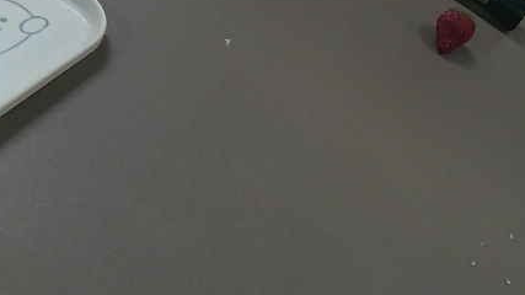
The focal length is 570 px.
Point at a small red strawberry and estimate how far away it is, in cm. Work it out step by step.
Position in the image: (454, 25)
Edges: (437, 31), (473, 31)
Size in pixels = 473 - 437 = 36 px
Real size: about 3.0 cm
Depth = focal length * real size / size in pixels = 570 * 3.0 / 36 = 47.5 cm
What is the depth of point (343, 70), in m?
0.427
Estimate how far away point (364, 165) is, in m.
0.382
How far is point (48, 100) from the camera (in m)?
0.329
